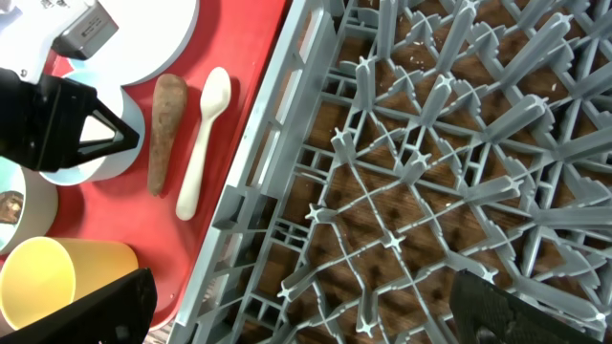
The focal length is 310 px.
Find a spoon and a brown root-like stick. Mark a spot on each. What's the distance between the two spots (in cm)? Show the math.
Spoon: pixel (217, 86), depth ~ 32.0 cm
Brown root-like stick: pixel (170, 86), depth ~ 31.2 cm
Offset in the image plane ~ 4.5 cm
Depth offset = 32.0 - 31.2 = 0.8 cm
Distance = sqrt(offset in the image plane**2 + depth offset**2) = sqrt(4.5**2 + 0.8**2) = 4.6 cm
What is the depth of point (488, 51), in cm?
26.0
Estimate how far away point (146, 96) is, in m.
0.35
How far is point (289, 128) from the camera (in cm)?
25.3
